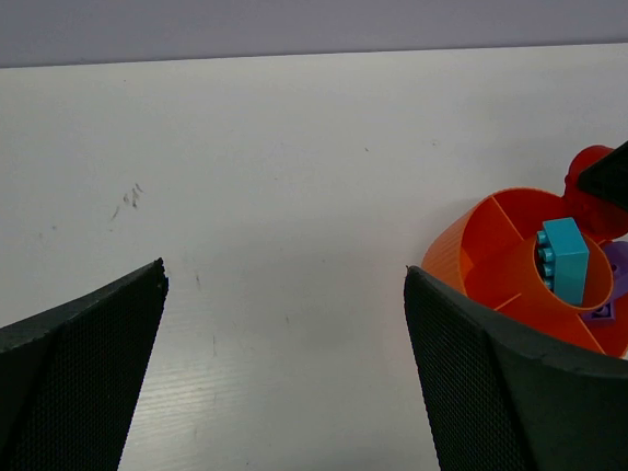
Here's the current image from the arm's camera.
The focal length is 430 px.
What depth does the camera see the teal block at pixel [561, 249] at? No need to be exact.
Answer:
approximately 27 cm
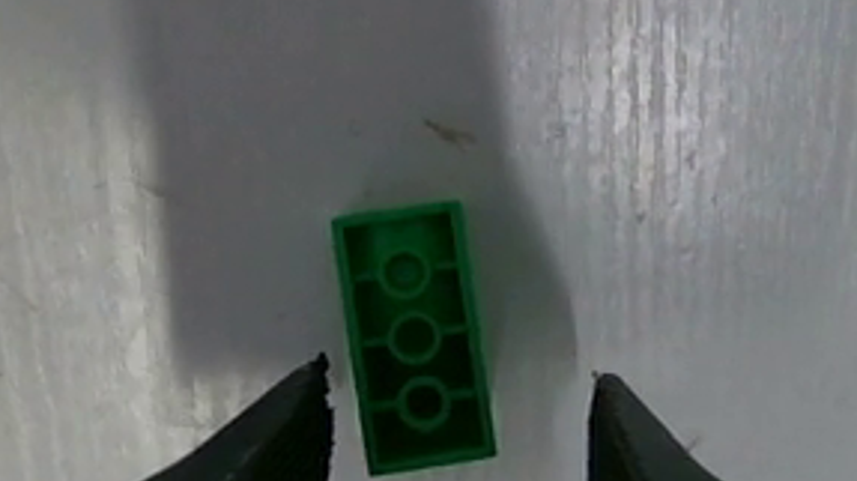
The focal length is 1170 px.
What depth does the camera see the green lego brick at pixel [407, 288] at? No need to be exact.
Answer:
approximately 14 cm
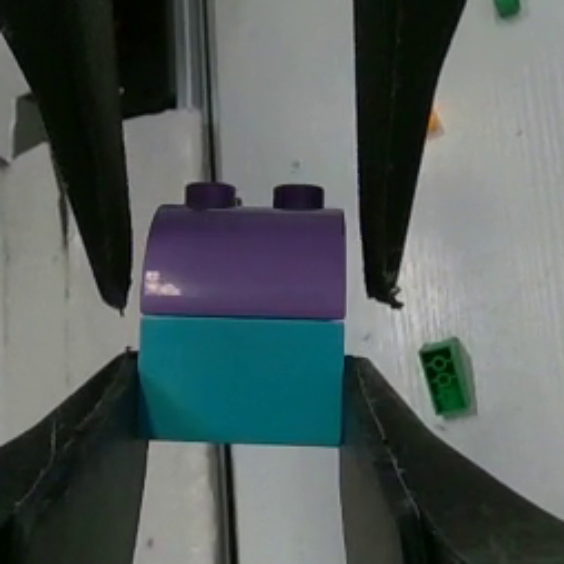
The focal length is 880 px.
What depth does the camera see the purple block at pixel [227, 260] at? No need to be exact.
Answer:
approximately 13 cm
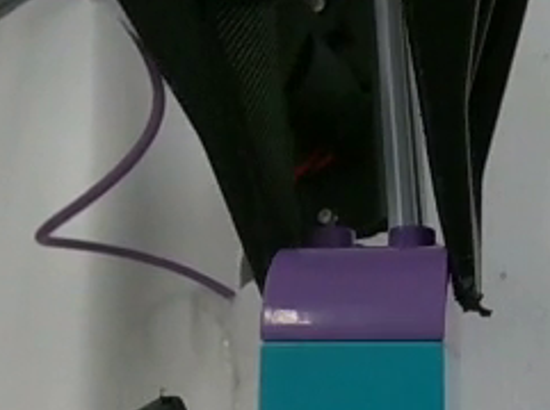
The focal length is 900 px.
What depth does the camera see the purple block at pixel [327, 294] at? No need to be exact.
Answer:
approximately 15 cm
